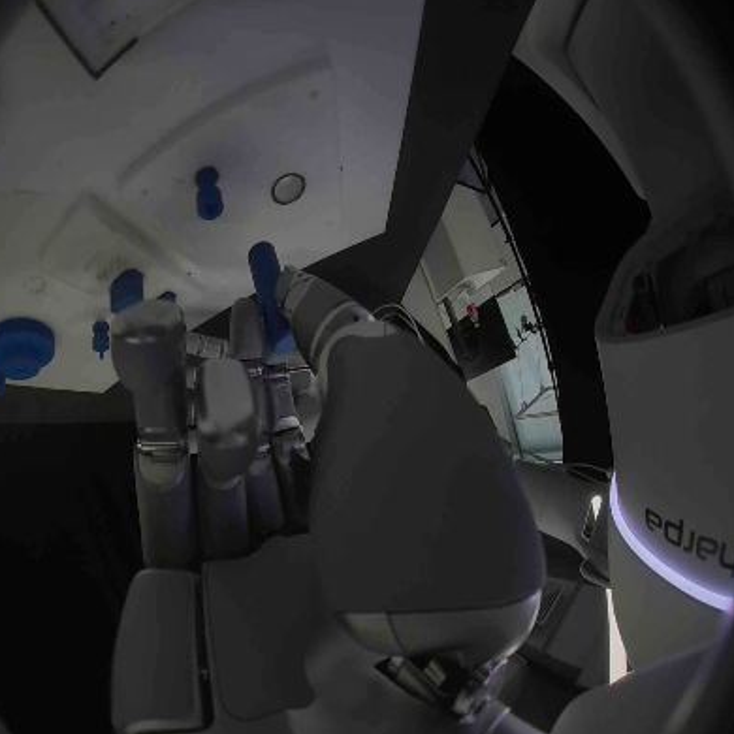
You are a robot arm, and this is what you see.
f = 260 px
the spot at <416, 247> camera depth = 0.322 meters
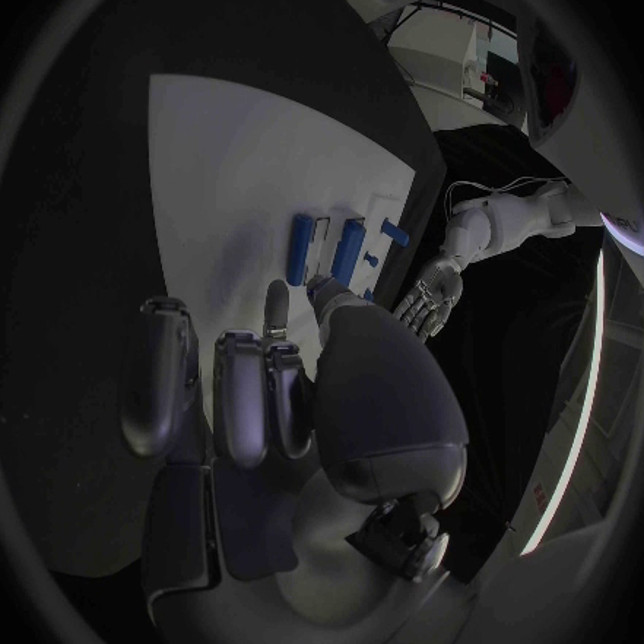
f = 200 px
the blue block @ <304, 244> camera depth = 0.151 meters
